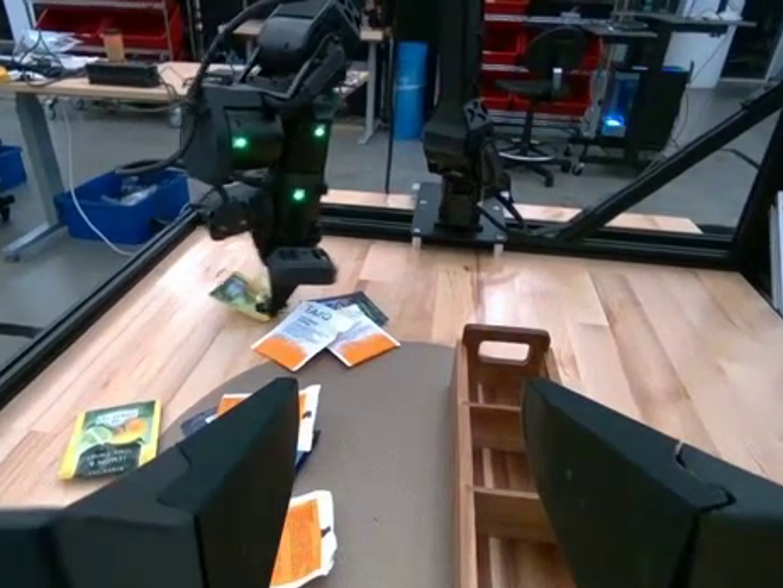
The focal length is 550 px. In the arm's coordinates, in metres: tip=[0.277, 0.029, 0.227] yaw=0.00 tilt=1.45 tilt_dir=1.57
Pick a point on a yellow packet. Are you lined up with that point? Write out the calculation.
Yellow packet: pixel (365, 341)
Going straight down, the gripper lands: below the image
Offset right in the image ≈ -0.005 m
Offset up in the image ≈ 0.369 m
Image right, in the arm's axes = (cos(yaw), sin(yaw)) = (cos(0.00), sin(0.00)) = (1.000, 0.000)
Image up, in the arm's axes = (-sin(yaw), cos(yaw)) = (0.000, 1.000)
Move = offset right × image right + offset up × image up = -0.005 × (1.000, 0.000) + 0.369 × (0.000, 1.000) = (-0.005, 0.369) m
Target = tip + move = (0.277, 0.029) + (-0.005, 0.369) = (0.272, 0.398) m
Distance to move = √((-0.005)² + 0.369²) = 0.369 m
Lined up (within 0.02 m)? 0.369 ≥ 0.02, so no
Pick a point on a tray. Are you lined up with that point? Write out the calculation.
Tray: pixel (512, 561)
Going straight down, the gripper lands: below the image
Offset right in the image ≈ 0.088 m
Offset up in the image ≈ 0.143 m
Image right, in the arm's axes = (cos(yaw), sin(yaw)) = (cos(0.00), sin(0.00)) = (1.000, 0.000)
Image up, in the arm's axes = (-sin(yaw), cos(yaw)) = (0.000, 1.000)
Move = offset right × image right + offset up × image up = 0.088 × (1.000, 0.000) + 0.143 × (0.000, 1.000) = (0.088, 0.143) m
Target = tip + move = (0.277, 0.029) + (0.088, 0.143) = (0.365, 0.172) m
Distance to move = √(0.088² + 0.143²) = 0.168 m
Lined up (within 0.02 m)? 0.168 ≥ 0.02, so no
